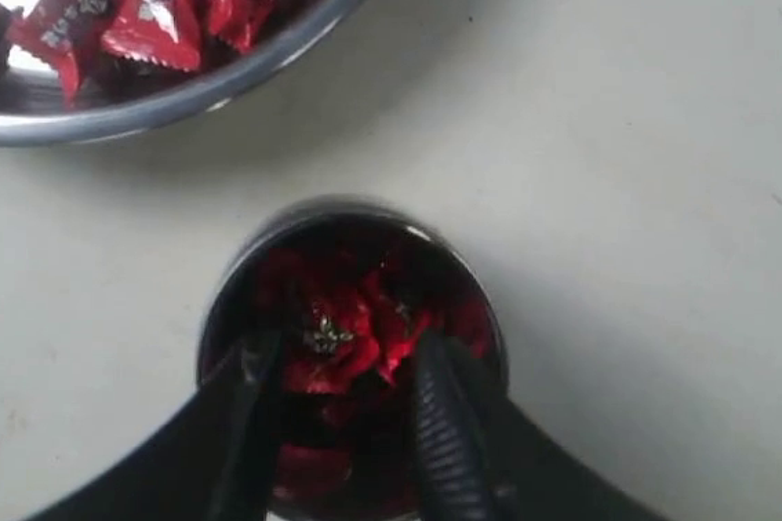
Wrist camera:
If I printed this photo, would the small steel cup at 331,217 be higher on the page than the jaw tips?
Yes.

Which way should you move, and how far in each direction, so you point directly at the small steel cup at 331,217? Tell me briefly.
Slide 4 mm left and 15 mm up.

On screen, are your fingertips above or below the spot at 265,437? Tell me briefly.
In the picture, the fingertips are above the spot at 265,437.

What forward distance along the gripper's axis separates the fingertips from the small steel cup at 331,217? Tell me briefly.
37 mm from the fingertips.

